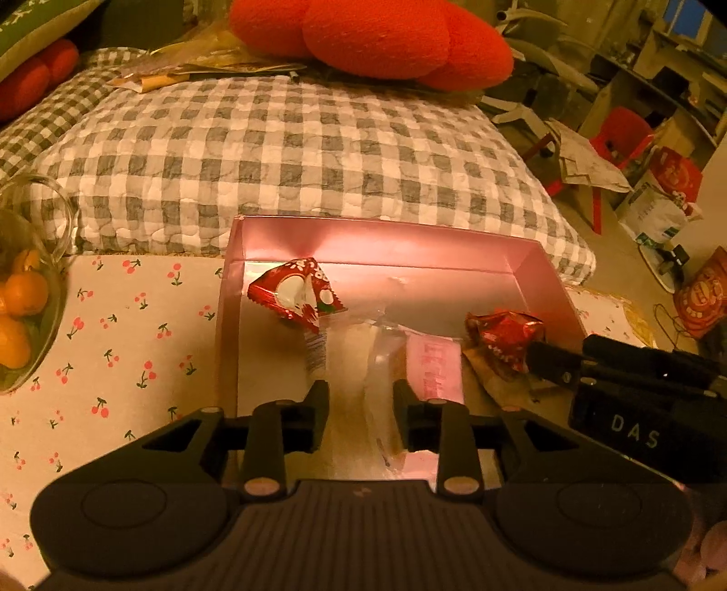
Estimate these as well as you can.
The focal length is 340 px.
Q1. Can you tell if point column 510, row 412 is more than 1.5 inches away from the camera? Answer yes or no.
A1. Yes

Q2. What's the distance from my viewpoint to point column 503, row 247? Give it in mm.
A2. Around 277 millimeters

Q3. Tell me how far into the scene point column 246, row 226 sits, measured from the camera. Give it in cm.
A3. Around 21.9 centimeters

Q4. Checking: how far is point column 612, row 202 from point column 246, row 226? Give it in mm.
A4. Around 1846 millimeters

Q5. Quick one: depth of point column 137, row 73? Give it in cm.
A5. Around 27.1 centimeters

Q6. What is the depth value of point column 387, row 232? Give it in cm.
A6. Around 24.9 centimeters

